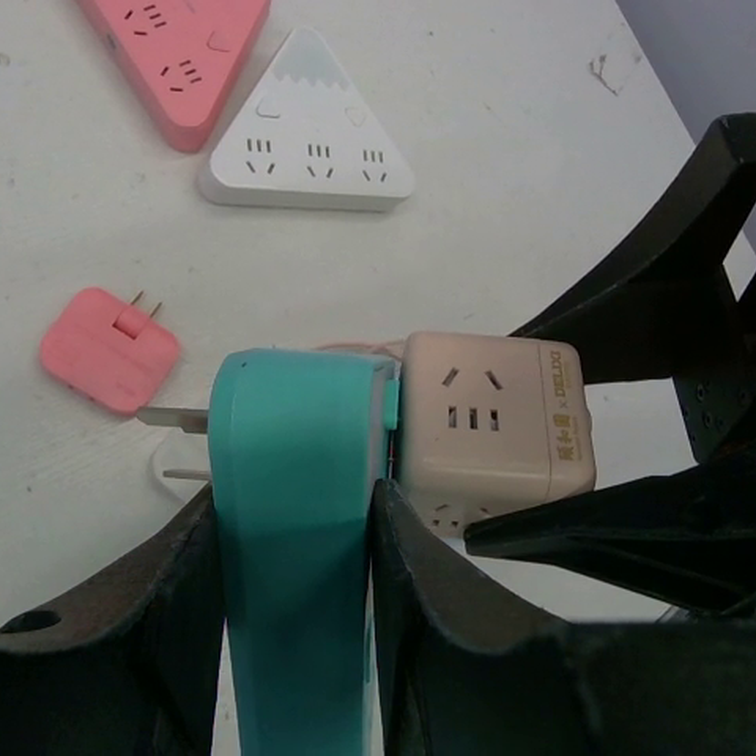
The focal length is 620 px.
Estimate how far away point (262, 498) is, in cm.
11.7
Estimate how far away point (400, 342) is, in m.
0.413
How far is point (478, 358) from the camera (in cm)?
19.4
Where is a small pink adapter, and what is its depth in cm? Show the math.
Pixel: (103, 347)
Endpoints: (63, 311), (164, 378)
Apparent size = sqrt((164 - 63)**2 + (378 - 311)**2) = 121 px
Physical size ~ 6.4 cm
Distance = focal length * physical size / apparent size = 620 * 6.4 / 121 = 32.8 cm
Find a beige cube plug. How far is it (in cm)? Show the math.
Pixel: (495, 424)
Endpoints: (399, 434), (589, 434)
Apparent size = 589 - 399 = 190 px
Physical size ~ 5.7 cm
Distance = focal length * physical size / apparent size = 620 * 5.7 / 190 = 18.6 cm
